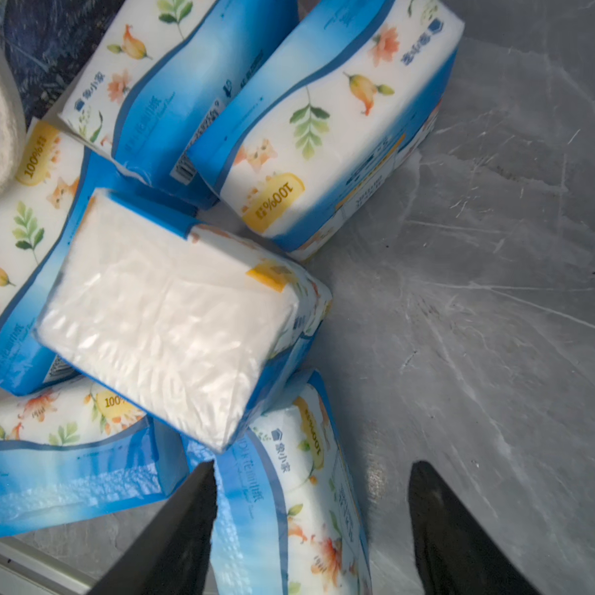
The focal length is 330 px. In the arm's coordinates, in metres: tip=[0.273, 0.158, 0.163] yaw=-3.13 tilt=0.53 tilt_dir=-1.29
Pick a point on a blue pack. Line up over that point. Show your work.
Blue pack: at (285, 515)
Going straight down, the gripper lands at: (347, 375)
Gap right in the image: about -0.024 m
Gap up in the image: about -0.046 m
Image right, in the arm's axes = (cos(yaw), sin(yaw)) = (cos(-3.13), sin(-3.13)) = (-1.000, -0.012)
Image up, in the arm's axes = (-sin(yaw), cos(yaw)) = (0.012, -1.000)
Move = gap right * image right + gap up * image up = -0.024 * (-1.000, -0.012) + (-0.046) * (0.012, -1.000) = (0.023, 0.046) m
New position = tip + move = (0.273, 0.158) + (0.023, 0.046) = (0.296, 0.204) m
Length of the move = sqrt(0.023^2 + 0.046^2) = 0.051 m
Already lined up (within 0.02 m)? 0.051 >= 0.02, so no
